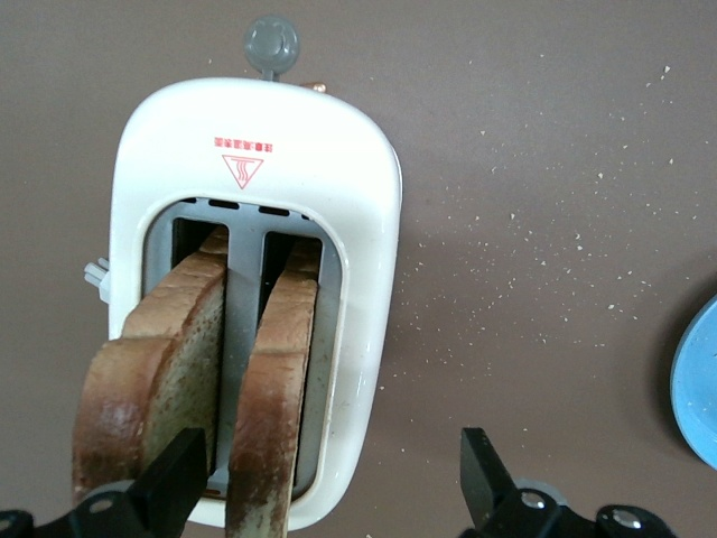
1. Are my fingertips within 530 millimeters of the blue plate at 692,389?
Yes.
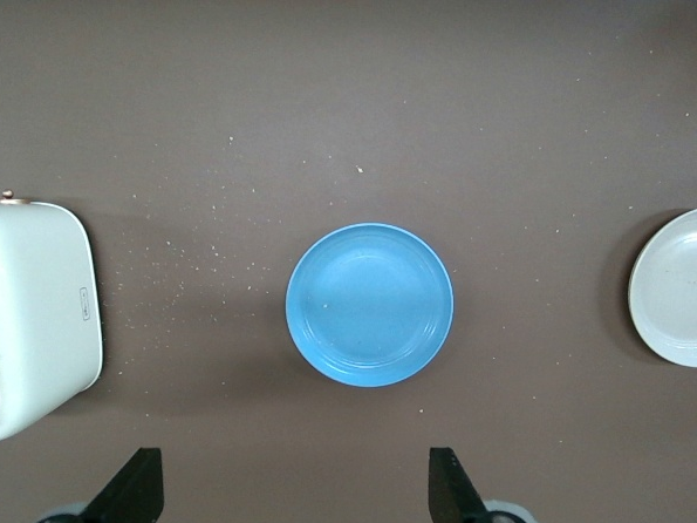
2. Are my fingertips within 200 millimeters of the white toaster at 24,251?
No.
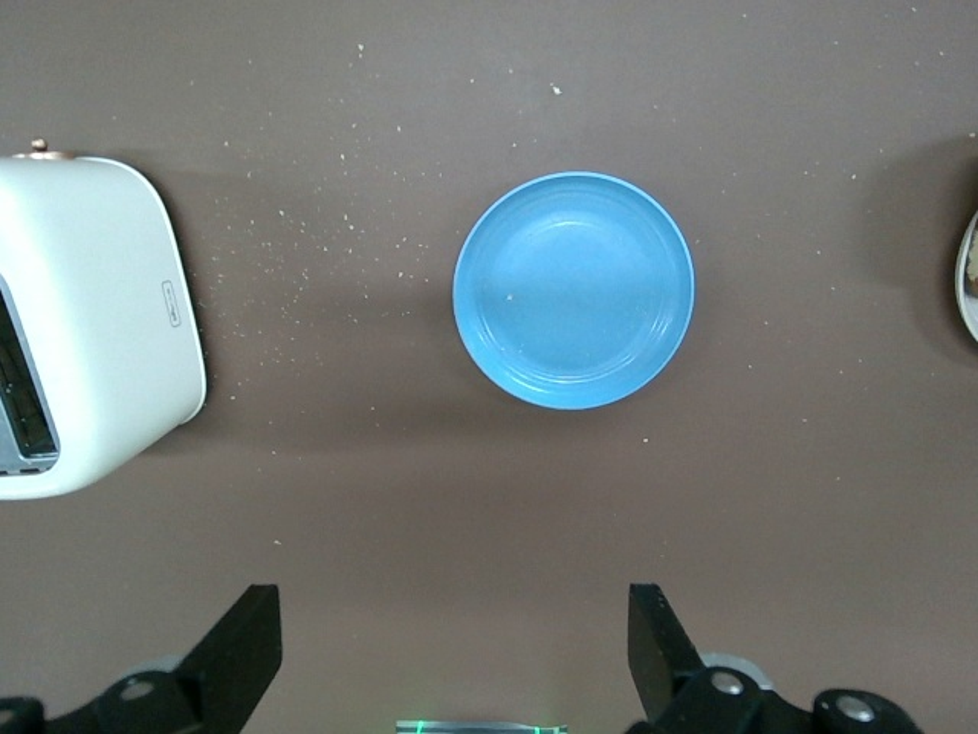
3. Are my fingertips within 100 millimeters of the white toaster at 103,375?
No.
